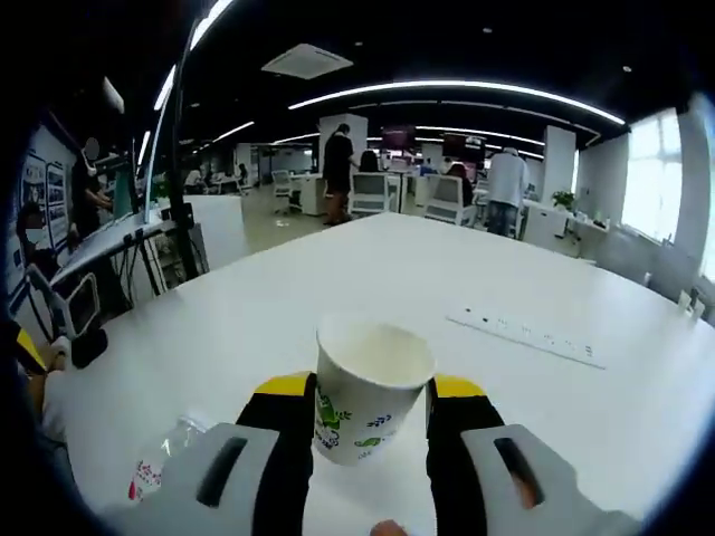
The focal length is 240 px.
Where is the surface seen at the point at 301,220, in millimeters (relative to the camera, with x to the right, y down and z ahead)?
(-1129, -877, 3844)

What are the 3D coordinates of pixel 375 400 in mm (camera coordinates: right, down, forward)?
(3, 50, 82)

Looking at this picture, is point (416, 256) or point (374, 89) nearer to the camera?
point (416, 256)

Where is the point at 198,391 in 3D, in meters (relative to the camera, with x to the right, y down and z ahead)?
(-0.183, 0.130, 0.182)

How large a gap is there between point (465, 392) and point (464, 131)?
6054 millimetres

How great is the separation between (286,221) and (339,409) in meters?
4.066

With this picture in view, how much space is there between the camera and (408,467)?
0.139 meters

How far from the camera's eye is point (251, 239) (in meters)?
2.923

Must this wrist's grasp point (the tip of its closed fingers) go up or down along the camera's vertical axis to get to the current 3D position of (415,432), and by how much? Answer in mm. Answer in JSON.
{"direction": "down", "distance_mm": 88}

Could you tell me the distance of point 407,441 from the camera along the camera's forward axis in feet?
0.534

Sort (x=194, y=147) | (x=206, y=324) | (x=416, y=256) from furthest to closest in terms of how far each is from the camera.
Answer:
(x=194, y=147) > (x=416, y=256) > (x=206, y=324)

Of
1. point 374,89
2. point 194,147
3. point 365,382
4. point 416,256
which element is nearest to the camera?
point 365,382

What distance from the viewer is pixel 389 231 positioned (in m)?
0.724

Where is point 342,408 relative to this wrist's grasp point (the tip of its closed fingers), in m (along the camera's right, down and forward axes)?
(-0.022, 0.003, -0.039)

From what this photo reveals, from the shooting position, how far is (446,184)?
7.446 ft

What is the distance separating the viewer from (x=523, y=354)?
25.0cm

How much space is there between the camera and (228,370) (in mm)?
218

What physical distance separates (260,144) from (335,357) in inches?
239.23

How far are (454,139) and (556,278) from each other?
3033 mm

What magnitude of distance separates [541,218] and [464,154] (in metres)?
1.347

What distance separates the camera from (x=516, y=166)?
73.86 inches

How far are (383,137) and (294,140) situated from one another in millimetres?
2919

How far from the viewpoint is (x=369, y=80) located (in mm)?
3308

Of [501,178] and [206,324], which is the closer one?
[206,324]

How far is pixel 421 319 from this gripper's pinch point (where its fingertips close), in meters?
0.210

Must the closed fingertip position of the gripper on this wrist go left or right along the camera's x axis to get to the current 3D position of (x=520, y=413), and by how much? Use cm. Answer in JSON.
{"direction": "right", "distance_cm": 14.6}

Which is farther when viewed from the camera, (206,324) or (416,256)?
(416,256)
